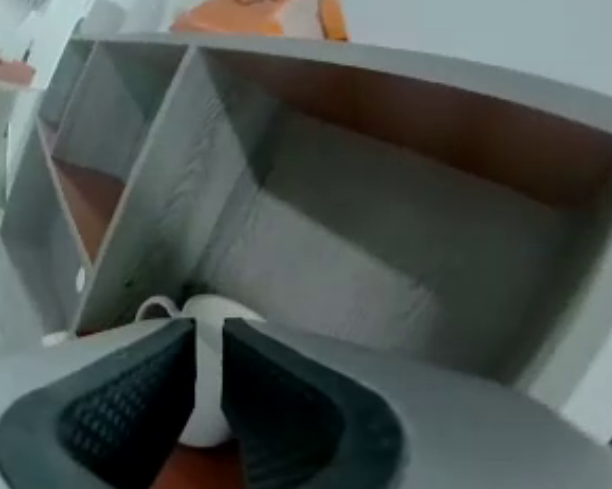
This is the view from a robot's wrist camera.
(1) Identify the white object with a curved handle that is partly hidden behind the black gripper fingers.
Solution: It is a white mug.
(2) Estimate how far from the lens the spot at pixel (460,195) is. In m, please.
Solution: about 0.227 metres
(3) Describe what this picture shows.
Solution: A gripper with two black fingers is positioned at a white mug in a grey wooden unit with divided compartments, with something orange at the top edge of the view.
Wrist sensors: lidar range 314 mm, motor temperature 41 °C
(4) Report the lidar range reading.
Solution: The lidar range reading is 314 mm.
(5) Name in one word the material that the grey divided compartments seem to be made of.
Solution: Wood
